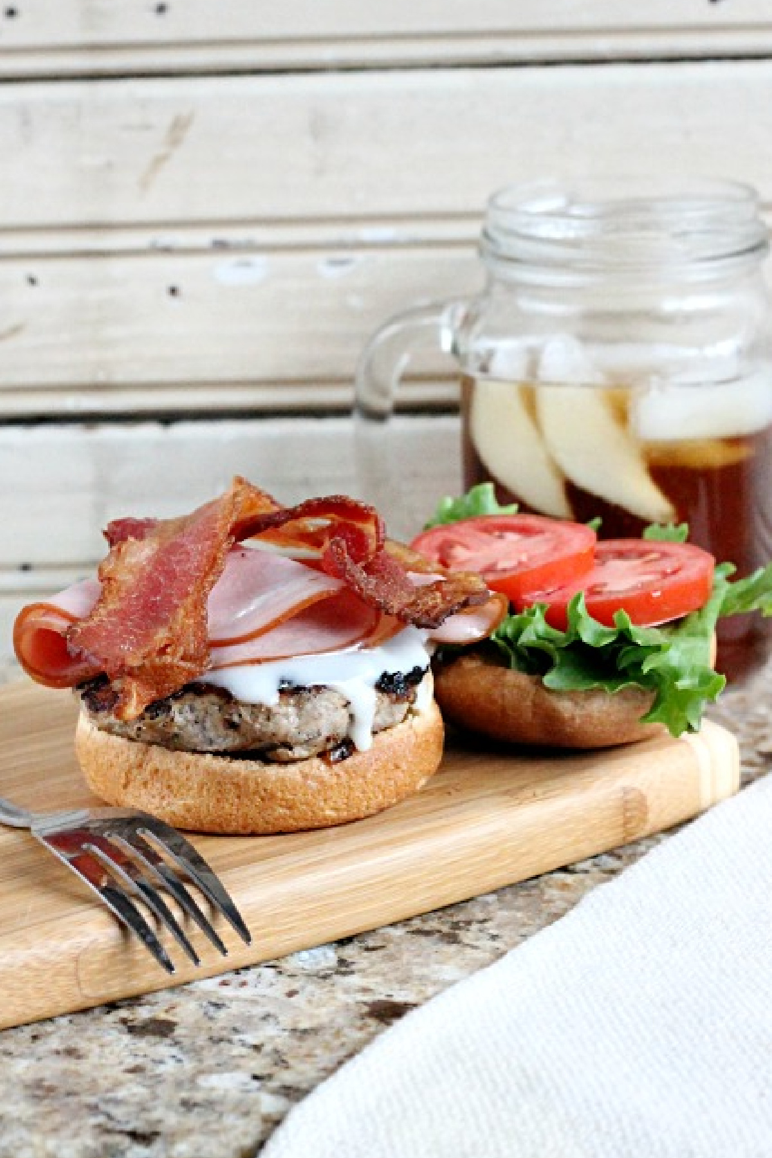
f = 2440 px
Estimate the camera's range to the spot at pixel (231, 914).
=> The depth is 632 mm.
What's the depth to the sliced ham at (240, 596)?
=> It's roughly 698 mm from the lens.
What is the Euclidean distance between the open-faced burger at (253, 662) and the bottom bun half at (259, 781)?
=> Approximately 34 mm.
